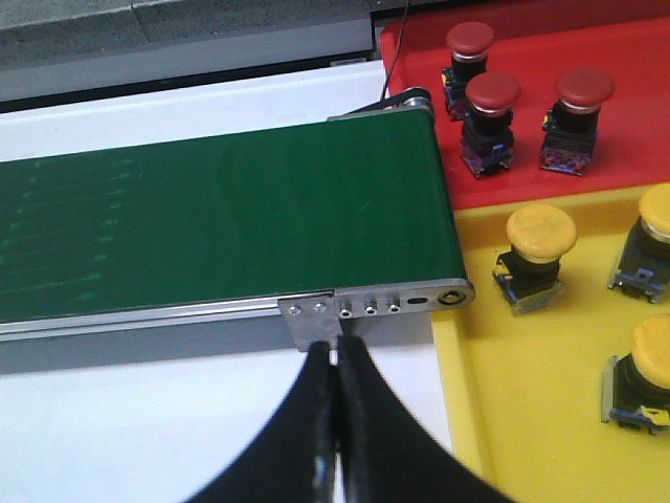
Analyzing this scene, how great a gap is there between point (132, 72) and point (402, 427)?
0.562m

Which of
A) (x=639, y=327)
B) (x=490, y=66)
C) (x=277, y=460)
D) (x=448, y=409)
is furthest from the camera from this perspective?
(x=490, y=66)

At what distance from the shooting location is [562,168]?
0.408 m

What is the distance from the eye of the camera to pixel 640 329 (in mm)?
255

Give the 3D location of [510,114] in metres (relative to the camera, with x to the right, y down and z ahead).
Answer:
(0.132, -0.092, 0.383)

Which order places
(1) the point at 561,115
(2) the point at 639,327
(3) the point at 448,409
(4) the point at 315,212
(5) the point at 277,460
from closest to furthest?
(5) the point at 277,460 < (2) the point at 639,327 < (3) the point at 448,409 < (4) the point at 315,212 < (1) the point at 561,115

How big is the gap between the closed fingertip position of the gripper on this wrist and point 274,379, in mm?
243

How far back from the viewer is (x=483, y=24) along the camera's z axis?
1.364 feet

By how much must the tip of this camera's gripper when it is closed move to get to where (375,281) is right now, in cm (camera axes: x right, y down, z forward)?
(2.2, -0.8, 18.2)

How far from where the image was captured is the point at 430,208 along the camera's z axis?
326 millimetres

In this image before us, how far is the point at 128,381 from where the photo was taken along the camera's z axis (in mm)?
361

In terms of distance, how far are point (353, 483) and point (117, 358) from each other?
1.117 ft

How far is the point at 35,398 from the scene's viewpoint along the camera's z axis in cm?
36.4

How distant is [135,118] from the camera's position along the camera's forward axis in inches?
21.17

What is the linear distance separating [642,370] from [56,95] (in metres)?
0.599

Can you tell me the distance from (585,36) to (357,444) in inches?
21.79

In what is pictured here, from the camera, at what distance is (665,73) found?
1.531ft

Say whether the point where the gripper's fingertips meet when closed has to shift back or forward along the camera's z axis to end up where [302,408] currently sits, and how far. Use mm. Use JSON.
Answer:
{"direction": "back", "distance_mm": 33}

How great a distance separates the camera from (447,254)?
303mm

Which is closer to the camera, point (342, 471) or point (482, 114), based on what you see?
point (342, 471)

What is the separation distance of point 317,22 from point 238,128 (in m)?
0.129

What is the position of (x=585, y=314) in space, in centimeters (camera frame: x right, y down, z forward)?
(16.6, 4.9, 34.0)

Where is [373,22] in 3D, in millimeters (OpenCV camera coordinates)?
(41, -216, 516)

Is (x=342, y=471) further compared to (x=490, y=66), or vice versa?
(x=490, y=66)

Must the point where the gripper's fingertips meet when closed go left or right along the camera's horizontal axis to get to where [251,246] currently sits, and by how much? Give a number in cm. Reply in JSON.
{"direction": "left", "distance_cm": 5.4}

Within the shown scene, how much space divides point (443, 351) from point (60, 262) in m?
0.252

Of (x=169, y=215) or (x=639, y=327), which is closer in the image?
(x=639, y=327)
